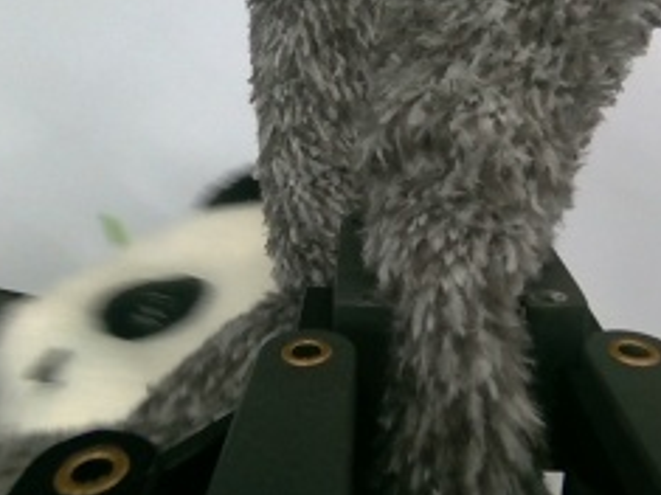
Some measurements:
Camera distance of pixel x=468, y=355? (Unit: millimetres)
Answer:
72
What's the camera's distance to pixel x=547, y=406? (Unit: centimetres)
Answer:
7.5
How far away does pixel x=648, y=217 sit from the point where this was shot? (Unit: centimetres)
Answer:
22.8
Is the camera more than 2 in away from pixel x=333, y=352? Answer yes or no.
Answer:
yes
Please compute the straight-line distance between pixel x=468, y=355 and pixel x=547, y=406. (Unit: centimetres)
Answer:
1.3
